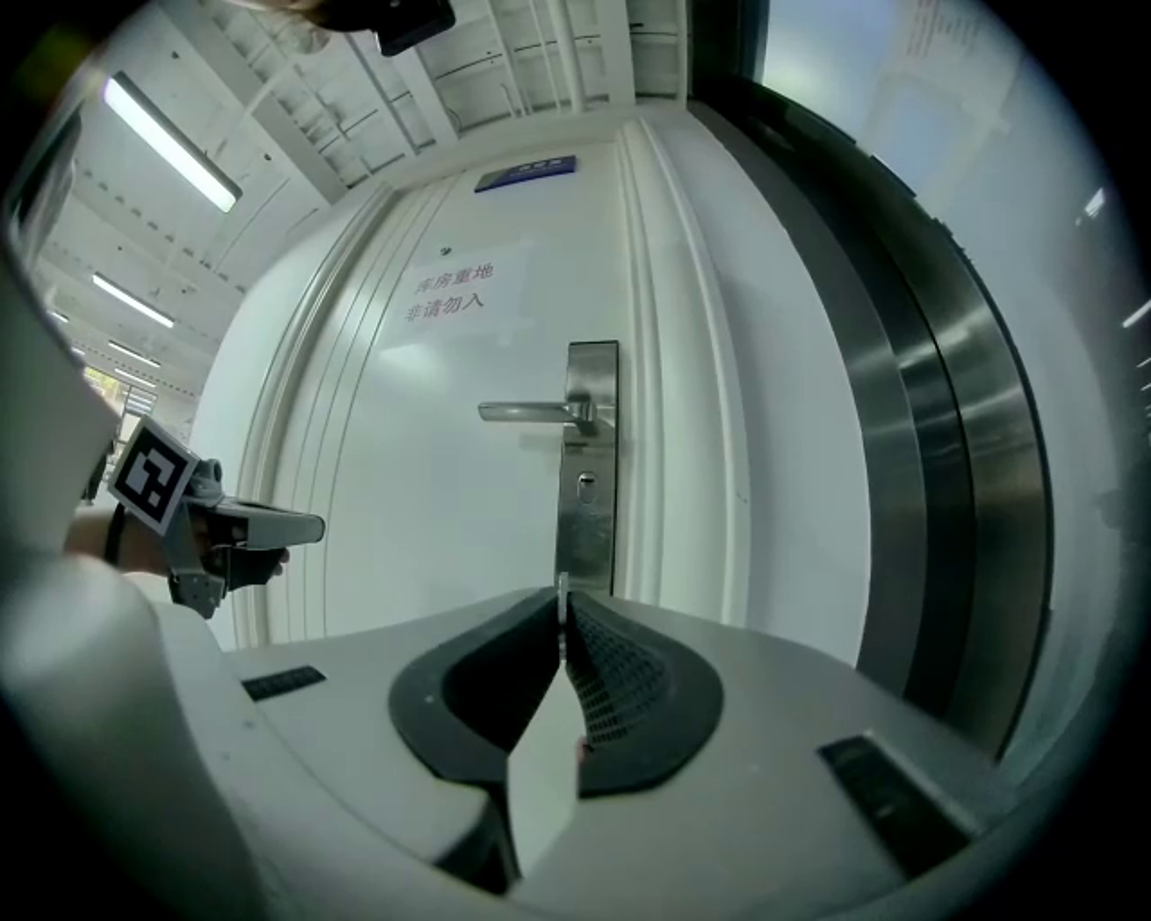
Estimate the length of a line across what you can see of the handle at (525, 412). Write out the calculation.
Physical size ≈ 13.2 cm
Edges: (479, 412), (594, 412)
Size in pixels = 594 - 479 = 115 px
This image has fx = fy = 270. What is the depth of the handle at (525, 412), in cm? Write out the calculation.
Distance = focal length · physical size / size in pixels = 270 · 13.2 / 115 = 31.0 cm
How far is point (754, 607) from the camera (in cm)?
22.9
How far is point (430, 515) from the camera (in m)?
0.357
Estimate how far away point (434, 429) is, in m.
0.390
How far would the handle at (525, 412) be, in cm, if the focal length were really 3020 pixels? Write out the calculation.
Distance = focal length · physical size / size in pixels = 3020 · 13.2 / 115 = 346.6 cm
